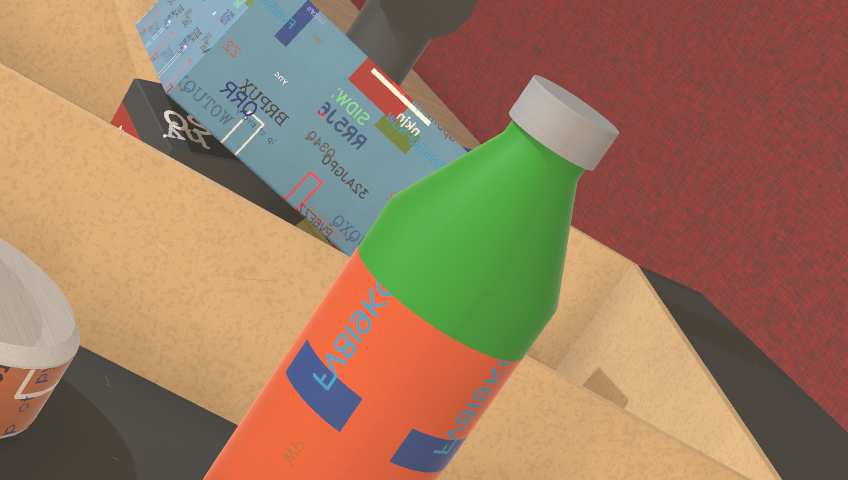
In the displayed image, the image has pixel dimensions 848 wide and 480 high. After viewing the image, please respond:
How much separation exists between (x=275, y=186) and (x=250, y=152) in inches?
0.62

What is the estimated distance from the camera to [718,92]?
13.796ft

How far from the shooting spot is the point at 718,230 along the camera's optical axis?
13.244 feet

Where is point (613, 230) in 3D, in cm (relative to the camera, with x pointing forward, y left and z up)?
(432.6, -48.4, 2.4)

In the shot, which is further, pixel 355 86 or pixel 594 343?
pixel 594 343

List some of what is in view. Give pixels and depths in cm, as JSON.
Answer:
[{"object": "box", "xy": [296, 106], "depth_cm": 61.5}]

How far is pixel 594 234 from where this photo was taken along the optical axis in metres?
4.378

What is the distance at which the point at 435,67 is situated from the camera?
5226 mm

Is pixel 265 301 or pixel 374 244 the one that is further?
pixel 265 301

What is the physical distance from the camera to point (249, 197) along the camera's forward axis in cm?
67.8

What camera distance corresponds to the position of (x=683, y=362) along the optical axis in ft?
2.617

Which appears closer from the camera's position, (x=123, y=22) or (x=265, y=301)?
(x=265, y=301)

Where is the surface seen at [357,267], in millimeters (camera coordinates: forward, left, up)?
(495, 19, -8)

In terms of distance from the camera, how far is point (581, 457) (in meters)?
0.642

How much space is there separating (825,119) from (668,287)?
2701 millimetres

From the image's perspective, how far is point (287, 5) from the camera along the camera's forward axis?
23.86 inches

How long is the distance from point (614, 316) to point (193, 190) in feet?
1.171

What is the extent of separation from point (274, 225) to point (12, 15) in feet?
0.911
